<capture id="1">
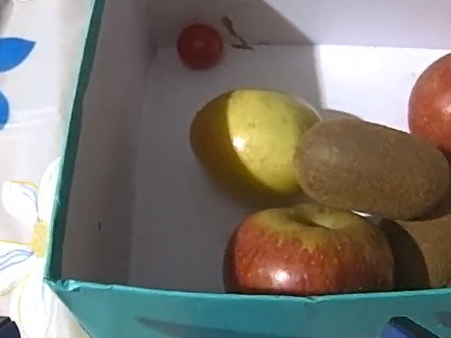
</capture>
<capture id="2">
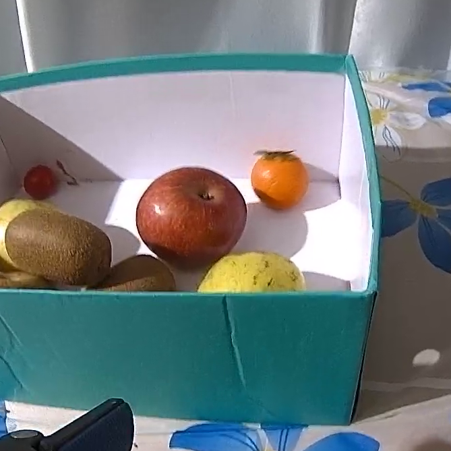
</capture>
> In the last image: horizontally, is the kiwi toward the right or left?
left
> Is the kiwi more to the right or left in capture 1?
right
